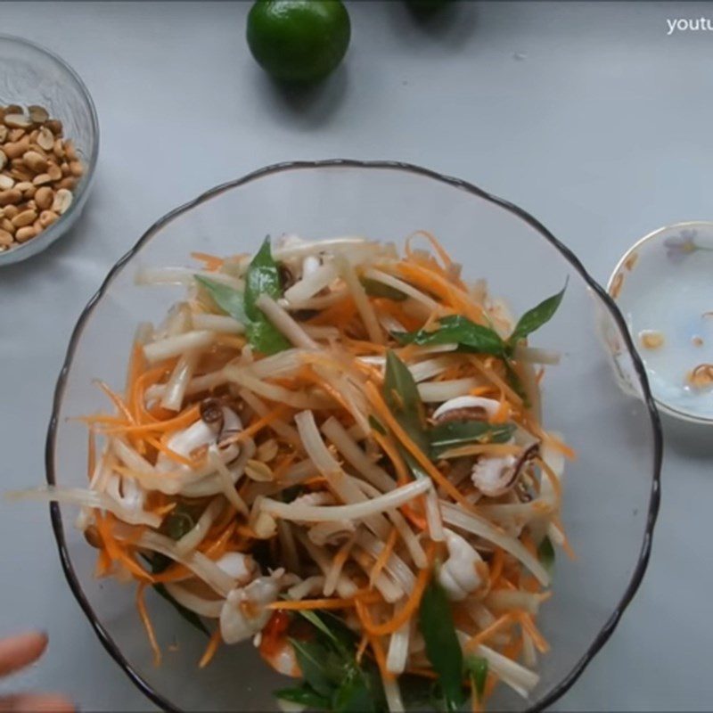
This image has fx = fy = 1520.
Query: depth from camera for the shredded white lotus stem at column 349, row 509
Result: 61.5 cm.
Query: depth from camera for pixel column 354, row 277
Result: 64.9 cm.
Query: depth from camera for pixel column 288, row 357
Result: 63.0 cm.
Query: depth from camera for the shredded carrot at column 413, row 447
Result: 62.0 cm.
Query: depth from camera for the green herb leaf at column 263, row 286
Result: 65.3 cm.
